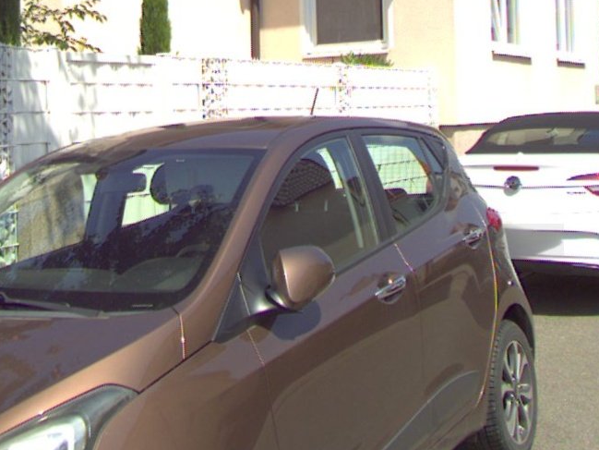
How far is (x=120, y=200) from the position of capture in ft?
13.5

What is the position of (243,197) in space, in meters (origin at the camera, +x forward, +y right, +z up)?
(4.64, -0.28, 0.13)

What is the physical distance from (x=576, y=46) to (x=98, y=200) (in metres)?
14.5

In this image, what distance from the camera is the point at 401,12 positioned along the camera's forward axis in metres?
12.0

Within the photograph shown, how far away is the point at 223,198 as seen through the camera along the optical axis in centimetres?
488

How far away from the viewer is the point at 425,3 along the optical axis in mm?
11790

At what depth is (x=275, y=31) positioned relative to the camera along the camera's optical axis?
42.0ft

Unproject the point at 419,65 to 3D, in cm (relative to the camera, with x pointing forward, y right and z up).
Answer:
(1184, 144, 191)

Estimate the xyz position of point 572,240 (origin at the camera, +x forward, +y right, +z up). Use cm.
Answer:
(754, 194, -7)

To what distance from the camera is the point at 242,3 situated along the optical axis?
1262 cm

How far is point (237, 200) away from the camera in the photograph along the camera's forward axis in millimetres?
4762

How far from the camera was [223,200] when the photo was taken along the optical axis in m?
4.88

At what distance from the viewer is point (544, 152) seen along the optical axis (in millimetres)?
7826
